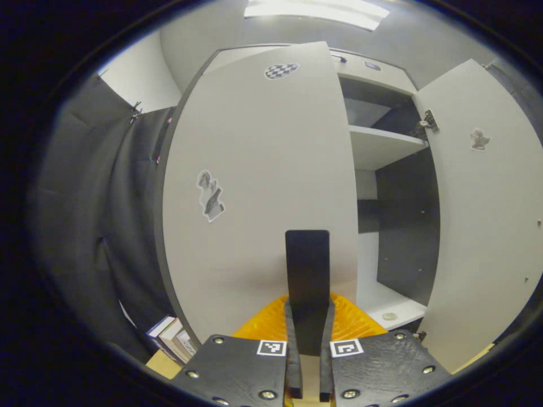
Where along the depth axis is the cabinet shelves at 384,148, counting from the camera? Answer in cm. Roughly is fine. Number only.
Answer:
35
